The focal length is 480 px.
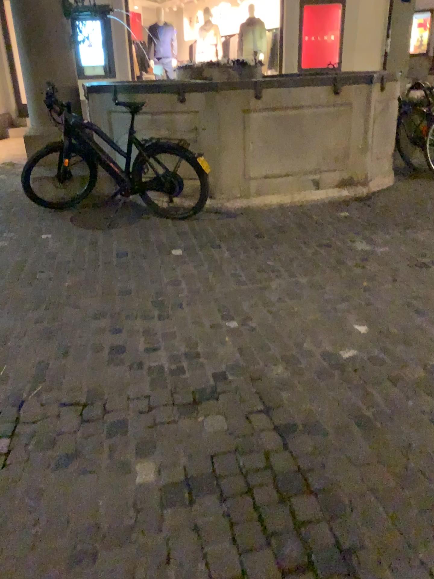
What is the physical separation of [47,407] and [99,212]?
2727 millimetres

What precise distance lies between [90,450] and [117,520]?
35 cm

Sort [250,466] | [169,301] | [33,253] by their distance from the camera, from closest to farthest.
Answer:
[250,466] → [169,301] → [33,253]

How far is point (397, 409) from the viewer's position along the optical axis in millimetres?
1934

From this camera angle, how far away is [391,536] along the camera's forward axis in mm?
1395

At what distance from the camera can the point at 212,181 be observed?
14.1 feet

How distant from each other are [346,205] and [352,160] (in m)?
0.43

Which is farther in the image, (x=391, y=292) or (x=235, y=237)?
(x=235, y=237)

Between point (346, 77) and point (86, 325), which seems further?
point (346, 77)

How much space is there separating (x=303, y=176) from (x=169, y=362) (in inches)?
109

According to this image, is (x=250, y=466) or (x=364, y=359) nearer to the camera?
(x=250, y=466)

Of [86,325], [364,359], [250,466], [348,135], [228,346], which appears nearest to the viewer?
[250,466]

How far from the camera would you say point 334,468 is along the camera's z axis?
1.65 m

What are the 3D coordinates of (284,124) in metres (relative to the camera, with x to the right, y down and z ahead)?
(0.61, -1.41, 4.25)

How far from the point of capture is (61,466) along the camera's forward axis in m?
1.70

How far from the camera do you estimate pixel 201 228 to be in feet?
13.3

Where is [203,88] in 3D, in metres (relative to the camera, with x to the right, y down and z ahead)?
(-0.11, -1.68, 4.14)

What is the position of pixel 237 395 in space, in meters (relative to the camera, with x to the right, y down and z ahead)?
(0.09, 0.48, 2.04)

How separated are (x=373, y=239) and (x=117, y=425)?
269cm

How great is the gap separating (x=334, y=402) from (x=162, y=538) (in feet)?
2.95

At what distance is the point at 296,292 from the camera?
2.99 metres

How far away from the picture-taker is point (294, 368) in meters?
2.23

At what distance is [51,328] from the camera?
2646 millimetres
